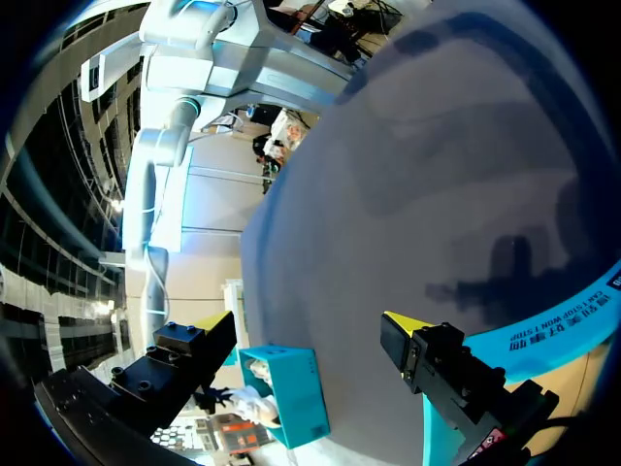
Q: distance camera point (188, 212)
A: About 214.7 cm.
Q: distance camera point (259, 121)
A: About 246.4 cm.
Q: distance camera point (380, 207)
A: About 36.6 cm.
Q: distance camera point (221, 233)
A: About 225.2 cm.
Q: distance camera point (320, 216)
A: About 53.2 cm.
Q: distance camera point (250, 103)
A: About 76.9 cm.
